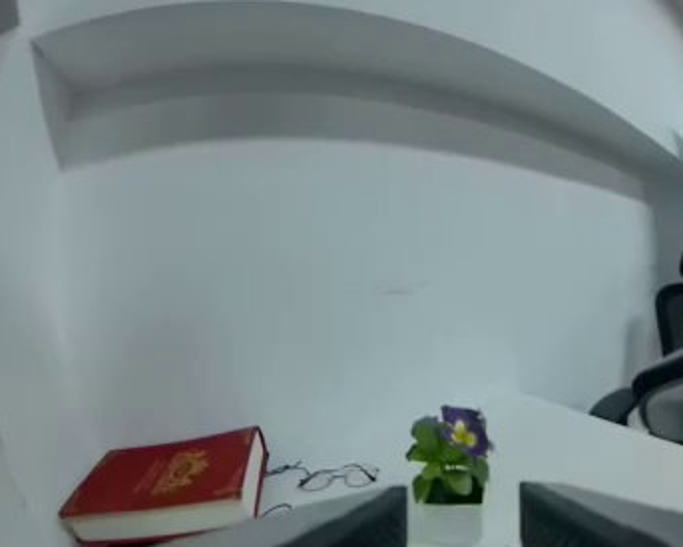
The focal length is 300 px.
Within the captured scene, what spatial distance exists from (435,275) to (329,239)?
0.203 metres

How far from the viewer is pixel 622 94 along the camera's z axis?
0.545m

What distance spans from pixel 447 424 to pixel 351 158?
46.1 cm

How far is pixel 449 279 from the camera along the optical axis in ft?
1.829

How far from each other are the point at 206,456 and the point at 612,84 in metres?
1.163

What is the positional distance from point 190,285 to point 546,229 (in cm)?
74.0

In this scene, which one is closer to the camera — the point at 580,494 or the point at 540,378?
the point at 580,494

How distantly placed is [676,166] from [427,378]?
1225 mm

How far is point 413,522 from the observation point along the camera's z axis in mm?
275

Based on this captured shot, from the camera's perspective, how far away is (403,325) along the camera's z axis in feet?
1.744

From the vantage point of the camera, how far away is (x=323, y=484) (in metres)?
0.402

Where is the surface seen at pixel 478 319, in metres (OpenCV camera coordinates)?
(0.276, 0.088, 0.562)

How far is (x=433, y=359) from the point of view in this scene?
53.7cm

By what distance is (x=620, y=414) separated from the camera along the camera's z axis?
0.414m

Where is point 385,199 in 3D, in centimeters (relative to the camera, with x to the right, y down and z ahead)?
(7.4, -13.3, 54.6)

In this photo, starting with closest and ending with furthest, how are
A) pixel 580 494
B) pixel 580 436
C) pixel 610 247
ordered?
1. pixel 580 494
2. pixel 580 436
3. pixel 610 247

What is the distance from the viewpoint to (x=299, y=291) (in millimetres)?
505

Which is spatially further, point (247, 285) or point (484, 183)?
point (484, 183)

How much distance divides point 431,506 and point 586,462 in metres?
0.265

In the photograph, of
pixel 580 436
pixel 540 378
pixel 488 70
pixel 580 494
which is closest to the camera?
pixel 580 494

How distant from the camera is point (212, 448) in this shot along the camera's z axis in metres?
0.396

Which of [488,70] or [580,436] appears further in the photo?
[488,70]

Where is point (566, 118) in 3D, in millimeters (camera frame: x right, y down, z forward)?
(523, -434, 603)
